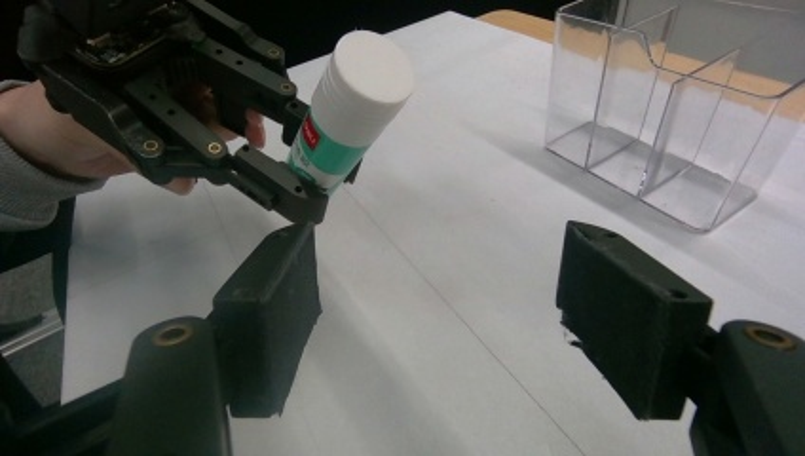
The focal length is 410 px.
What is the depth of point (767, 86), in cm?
22.1
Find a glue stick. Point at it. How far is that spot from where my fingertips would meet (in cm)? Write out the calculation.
Where the fingertips would meet: at (434, 251), depth ~ 11.2 cm
Glue stick: at (365, 88), depth ~ 12.7 cm
Ahead = object depth - fingertip depth = 12.7 - 11.2 = 1.5 cm
Right of the fingertips ~ -2.0 cm
Down from the fingertips ~ -4.9 cm
Total distance = sqrt(ahead**2 + right**2 + down**2) = sqrt(1.5**2 + (-2.0)**2 + (-4.9)**2) = 5.5 cm
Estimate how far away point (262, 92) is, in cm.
18.6
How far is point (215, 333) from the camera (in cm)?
6.6
